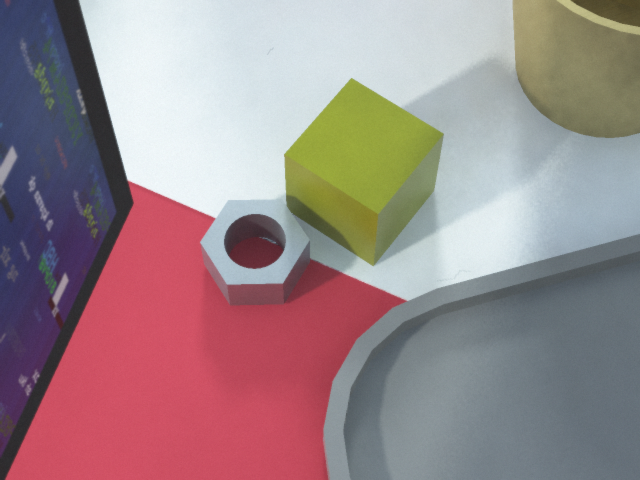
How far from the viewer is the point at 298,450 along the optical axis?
1.306 ft

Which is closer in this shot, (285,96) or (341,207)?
(341,207)

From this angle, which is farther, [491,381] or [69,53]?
[491,381]

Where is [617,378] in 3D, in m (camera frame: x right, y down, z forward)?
(0.098, 0.046, 0.406)

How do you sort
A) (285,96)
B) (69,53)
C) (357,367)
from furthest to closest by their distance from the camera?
(285,96), (357,367), (69,53)

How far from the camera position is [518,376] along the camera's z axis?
0.406 metres

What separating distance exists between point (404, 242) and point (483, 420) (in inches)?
2.79

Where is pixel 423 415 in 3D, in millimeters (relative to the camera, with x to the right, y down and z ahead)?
(34, 57, 400)

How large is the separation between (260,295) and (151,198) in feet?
0.195

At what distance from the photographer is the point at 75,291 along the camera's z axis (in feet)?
0.984

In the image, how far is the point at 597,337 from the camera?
413 millimetres

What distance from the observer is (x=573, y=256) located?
1.368 ft

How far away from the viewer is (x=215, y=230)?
41.5 cm

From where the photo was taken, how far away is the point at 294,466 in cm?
39.6

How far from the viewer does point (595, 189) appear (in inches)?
17.42

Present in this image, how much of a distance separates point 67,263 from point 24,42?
72 millimetres

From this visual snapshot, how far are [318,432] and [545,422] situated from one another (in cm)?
7.4

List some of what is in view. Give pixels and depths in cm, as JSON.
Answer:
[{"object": "nut", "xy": [250, 225], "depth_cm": 42.5}]
